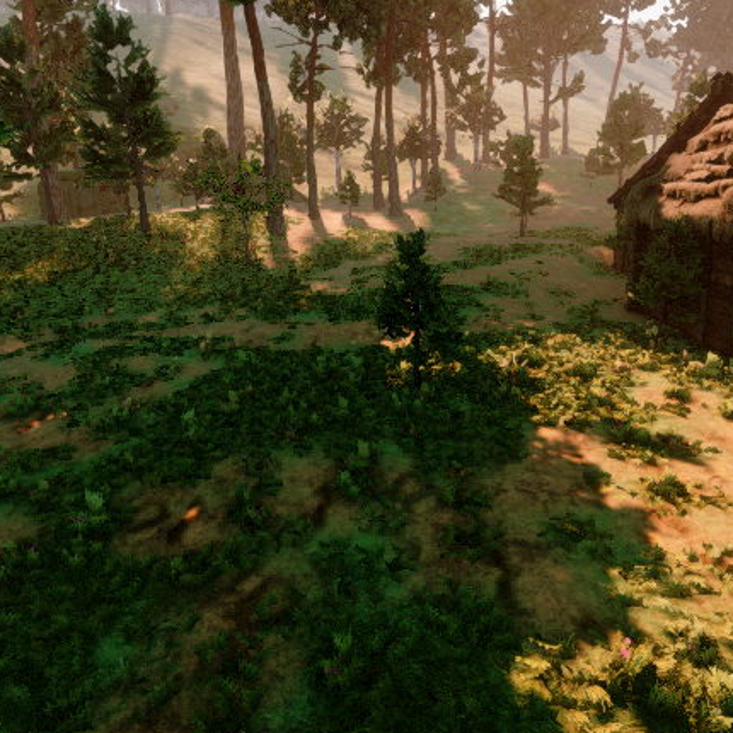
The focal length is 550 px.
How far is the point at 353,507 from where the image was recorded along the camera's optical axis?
869 centimetres

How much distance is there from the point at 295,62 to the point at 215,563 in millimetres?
38126

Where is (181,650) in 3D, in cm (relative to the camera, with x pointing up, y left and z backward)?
(-310, 207, -634)

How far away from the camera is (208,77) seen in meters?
72.8

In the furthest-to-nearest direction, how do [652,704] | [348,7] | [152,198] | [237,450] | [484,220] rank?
[152,198] → [484,220] → [348,7] → [237,450] → [652,704]

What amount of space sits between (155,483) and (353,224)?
106 feet

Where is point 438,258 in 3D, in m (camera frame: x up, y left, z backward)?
(5.53, -3.57, -27.03)

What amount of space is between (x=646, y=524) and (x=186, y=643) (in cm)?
605

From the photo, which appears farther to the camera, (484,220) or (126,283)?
(484,220)

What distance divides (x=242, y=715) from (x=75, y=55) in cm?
5160

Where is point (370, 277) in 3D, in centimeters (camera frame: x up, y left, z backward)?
(411, -14, -2416)

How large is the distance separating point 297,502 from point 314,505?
301mm

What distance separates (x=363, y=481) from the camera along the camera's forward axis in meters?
9.10

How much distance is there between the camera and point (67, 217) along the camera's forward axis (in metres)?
40.2

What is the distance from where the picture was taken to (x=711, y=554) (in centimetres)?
716

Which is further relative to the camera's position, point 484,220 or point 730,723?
point 484,220

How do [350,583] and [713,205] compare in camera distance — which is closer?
[350,583]

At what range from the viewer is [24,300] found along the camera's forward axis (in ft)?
69.5

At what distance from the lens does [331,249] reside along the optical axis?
102 ft

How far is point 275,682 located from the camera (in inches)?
232

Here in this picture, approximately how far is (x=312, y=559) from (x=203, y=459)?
12.1 ft

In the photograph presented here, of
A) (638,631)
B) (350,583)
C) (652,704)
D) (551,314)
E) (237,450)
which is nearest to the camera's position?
(652,704)

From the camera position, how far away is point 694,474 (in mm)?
8928
